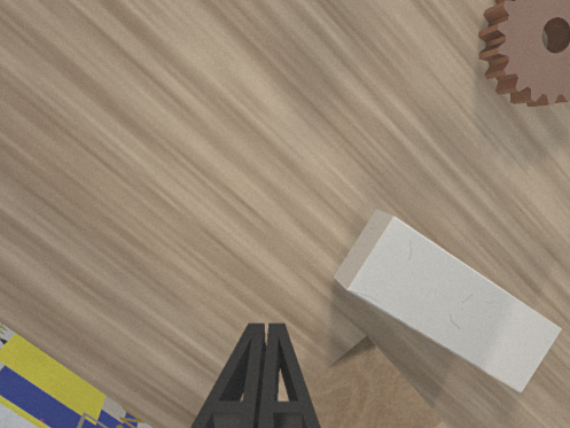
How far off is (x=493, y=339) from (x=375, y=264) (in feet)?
0.181

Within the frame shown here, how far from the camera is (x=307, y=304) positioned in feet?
0.519

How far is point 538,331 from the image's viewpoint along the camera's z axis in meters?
0.161

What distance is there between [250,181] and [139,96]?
0.043m

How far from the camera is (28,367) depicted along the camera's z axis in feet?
0.433

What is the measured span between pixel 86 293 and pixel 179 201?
0.135ft

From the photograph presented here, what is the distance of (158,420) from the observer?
0.154m

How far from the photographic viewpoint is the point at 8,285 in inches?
5.43

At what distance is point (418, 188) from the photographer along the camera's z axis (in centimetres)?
16.0

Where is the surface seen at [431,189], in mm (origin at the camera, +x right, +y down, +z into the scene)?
(54, -9, 161)

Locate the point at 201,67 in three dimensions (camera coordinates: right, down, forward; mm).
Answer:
(-26, -46, 139)

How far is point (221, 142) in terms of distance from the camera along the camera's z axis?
14.4 cm

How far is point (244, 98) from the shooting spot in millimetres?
143

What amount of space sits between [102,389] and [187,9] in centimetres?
12.5

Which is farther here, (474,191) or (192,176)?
(474,191)
